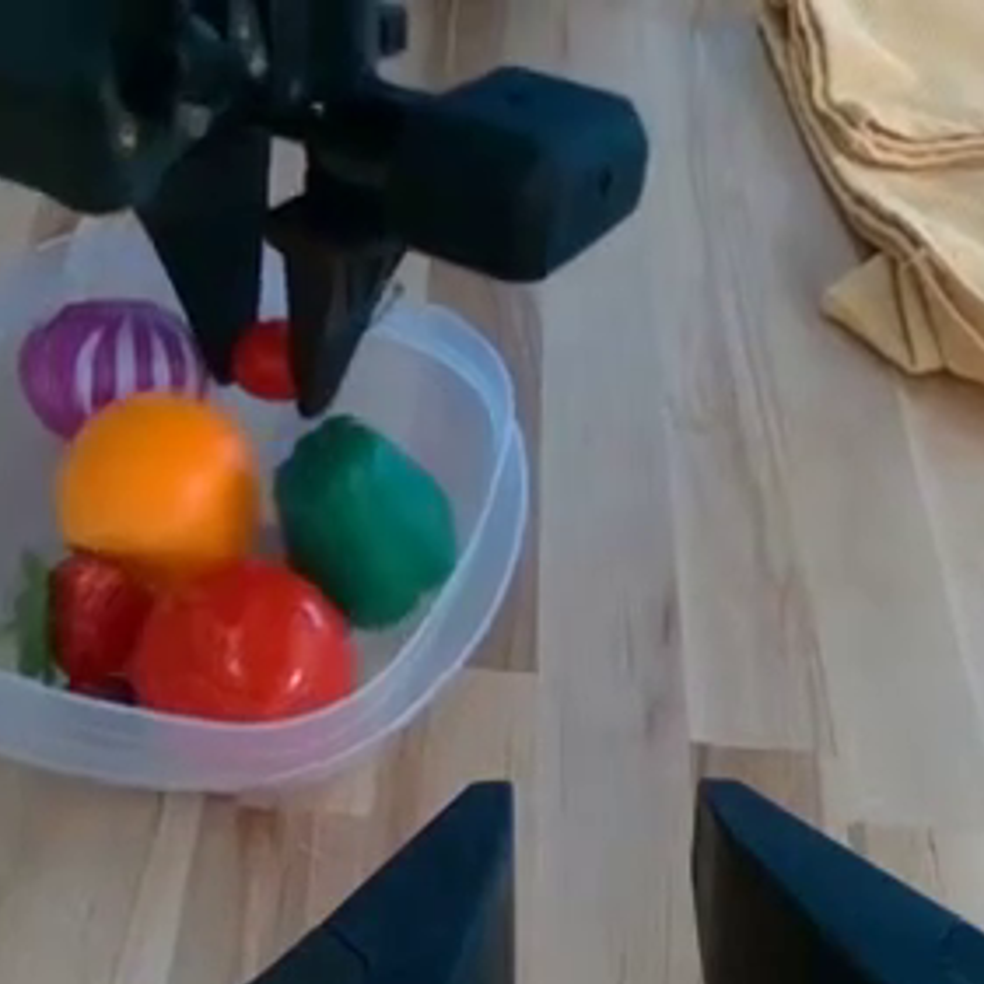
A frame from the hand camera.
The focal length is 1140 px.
The side of the image the orange fruit @ column 159, row 467 must move toward to reach the green pepper @ column 362, row 502 is the right.
For horizontal centring in the image, the red tomato @ column 246, row 635 has to move to the right.
The photo shows the green pepper @ column 362, row 502, relative to the strawberry @ column 96, row 597, on the right.
Toward the red tomato @ column 246, row 635, the orange fruit @ column 159, row 467 must move in the image in this vertical direction: down.
